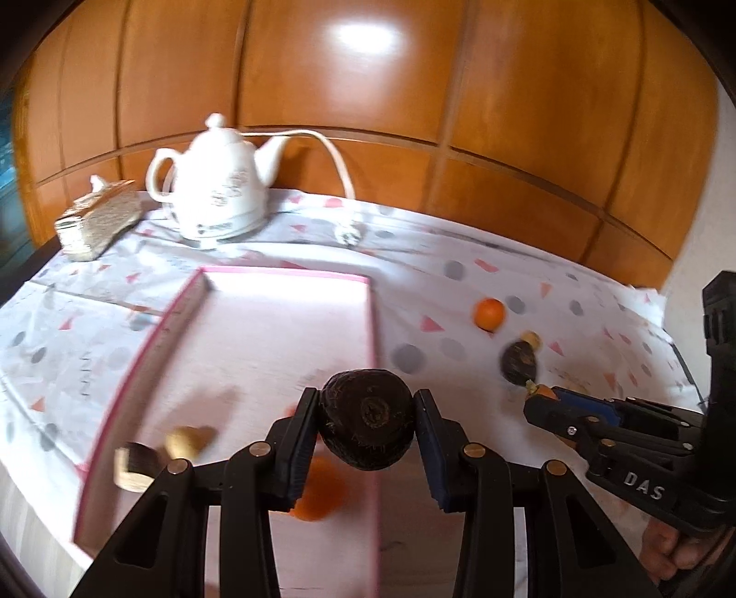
Input: For this image, determine the depth of the point at (342, 474). In cm, please. Round it. Write numbers in words.
Output: seventeen centimetres
Input: The point at (342, 474) is how far from the point at (333, 342)? In cm, please. Round it. Write numbers in words.
Output: twelve centimetres
Input: How much distance lies between the point at (242, 97) and the point at (419, 543), point to point? In cm, please. Round it. Write numbers in words.
Output: sixty-six centimetres
Input: Could you check which is nearer to the camera, the point at (242, 97) or the point at (180, 414)?
Output: the point at (180, 414)
Input: ok so the point at (419, 543) and the point at (333, 342), which one is further away from the camera in this shot
Output: the point at (333, 342)
Input: If you measured straight from the point at (180, 414) to the point at (331, 482) with a ruler, what would you get? In cm, please. Round it. Write numbers in words.
Output: thirteen centimetres
